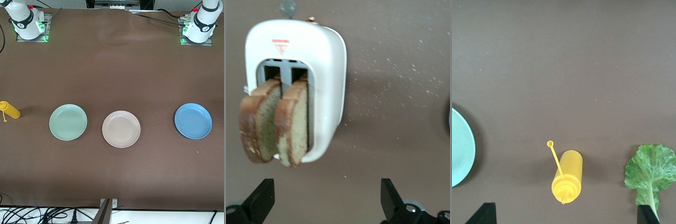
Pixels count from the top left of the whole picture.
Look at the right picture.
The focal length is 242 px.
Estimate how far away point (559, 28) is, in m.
0.48
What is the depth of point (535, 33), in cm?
47.8
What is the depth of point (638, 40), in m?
0.48
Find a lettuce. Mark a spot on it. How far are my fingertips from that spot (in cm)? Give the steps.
Where the fingertips would meet: at (569, 209), depth ≈ 16.4 cm
Lettuce: at (653, 170), depth ≈ 50.2 cm
Forward = object depth − fingertip depth = 50.2 − 16.4 = 33.8 cm
Right of the fingertips ≈ 15.3 cm
Down from the fingertips ≈ 4.0 cm
Distance = √(forward² + right² + down²) = √(33.8² + 15.3² + 4.0²) = 37.3 cm
